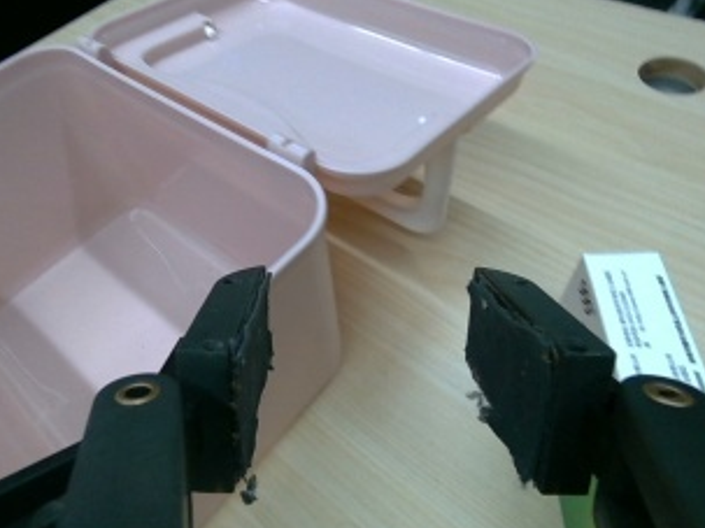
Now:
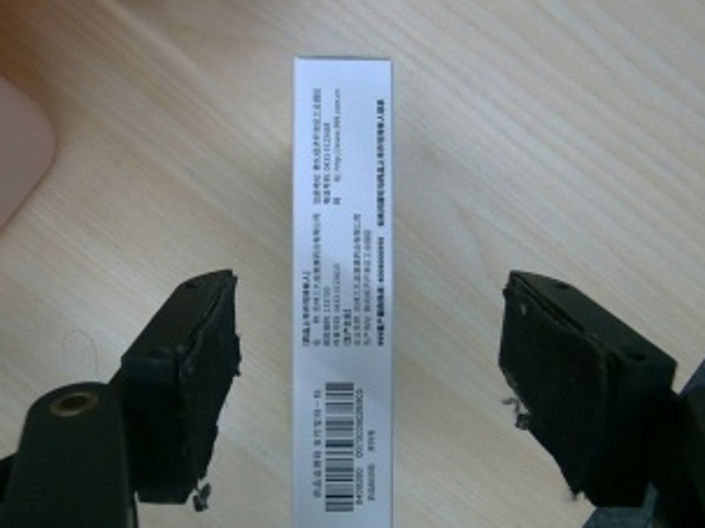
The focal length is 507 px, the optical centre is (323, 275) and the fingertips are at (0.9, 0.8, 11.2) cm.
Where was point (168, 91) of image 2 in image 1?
[422, 318]
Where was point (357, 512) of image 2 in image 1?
out of view
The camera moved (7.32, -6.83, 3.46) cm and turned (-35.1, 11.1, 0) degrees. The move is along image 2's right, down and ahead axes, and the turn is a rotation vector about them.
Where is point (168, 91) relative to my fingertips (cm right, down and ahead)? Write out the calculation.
Same point in image 1: (422, 318)
Lens distortion: small
Corrected for the turn = (422, 318) rotated by (35.1, -11.1, 0) degrees = (327, -19)
Disparity in x = 327 - 168 = 159 px
Pixels from centre = 327 - 323 = 4 px
Depth = (focal length * move right - pixels from centre * move ahead) / disparity = (507 * 7.32 - 4 * 3.46) / 159 = (3711.24 - 13.84) / 159 = 3697.4 / 159 = 23.3 cm
Right of the camera = (x - centre x) * depth / focal length = (168 - 323) * 23.3 / 507 = -7.1 cm
Down from the camera = (y - centre y) * depth / focal length = (91 - 275) * 23.3 / 507 = -8.5 cm
Offset = (right, down, depth) - fingertips = (-7.1, -8.5, 23.3) - (0.9, 0.8, 11.2) = (-8.0, -9.3, 12.1) cm
Is that point where the fingertips would close? no
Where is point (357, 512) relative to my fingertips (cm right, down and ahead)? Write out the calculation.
Same point in image 1: out of view, so can't triangulate
Estimated depth: about 14.0 cm
Right of the camera = (x - centre x) * depth / focal length = (357 - 323) * 14.0 / 507 = 0.9 cm
Down from the camera = (y - centre y) * depth / focal length = (512 - 275) * 14.0 / 507 = 6.5 cm
Offset = (right, down, depth) - fingertips = (0.9, 6.5, 14.0) - (0.9, 0.8, 11.2) = (0.0, 5.7, 2.8) cm
Is that point where the fingertips would close? no
